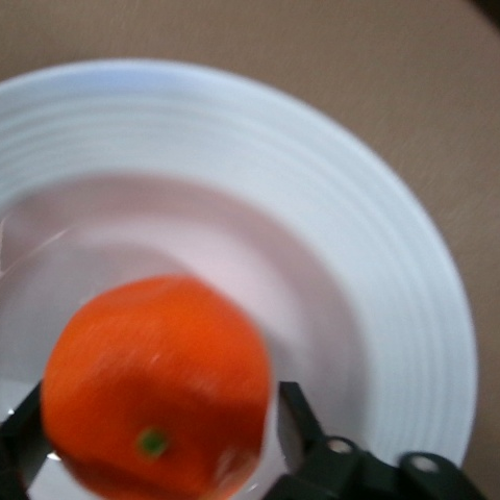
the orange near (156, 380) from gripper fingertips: 2.5 in.
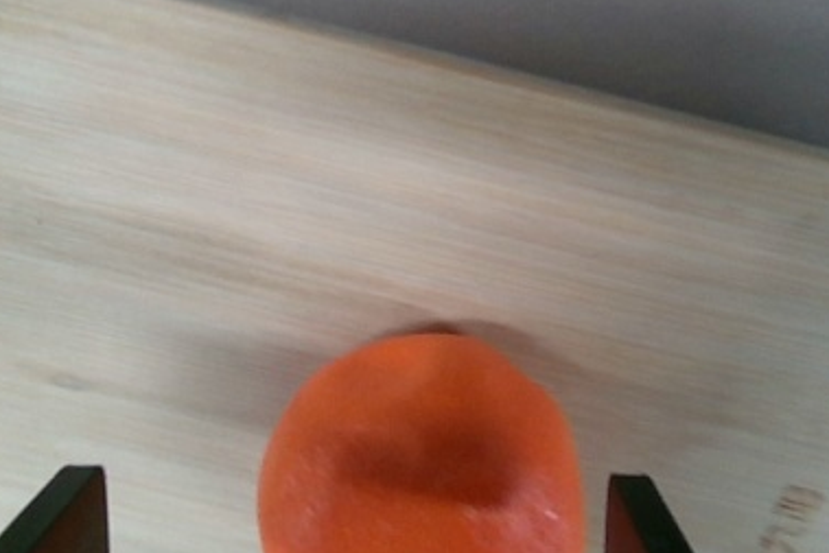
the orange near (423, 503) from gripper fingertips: 0.6 in.
